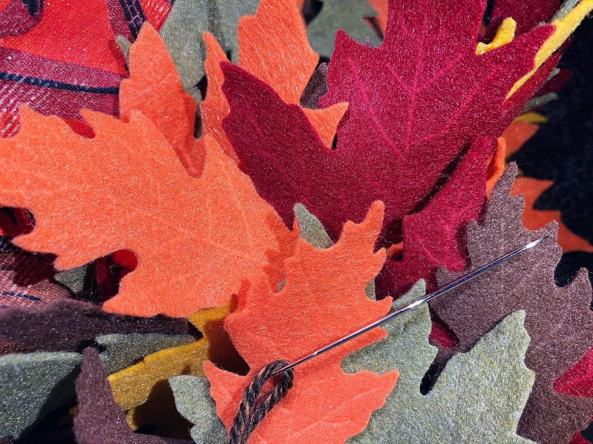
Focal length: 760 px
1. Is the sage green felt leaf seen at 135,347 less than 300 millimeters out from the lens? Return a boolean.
True
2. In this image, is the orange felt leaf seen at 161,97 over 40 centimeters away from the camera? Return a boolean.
False
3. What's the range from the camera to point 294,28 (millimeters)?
161
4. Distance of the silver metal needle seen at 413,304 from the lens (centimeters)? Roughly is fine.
14
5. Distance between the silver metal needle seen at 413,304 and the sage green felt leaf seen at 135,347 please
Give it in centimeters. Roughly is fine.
5
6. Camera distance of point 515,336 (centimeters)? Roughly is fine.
14
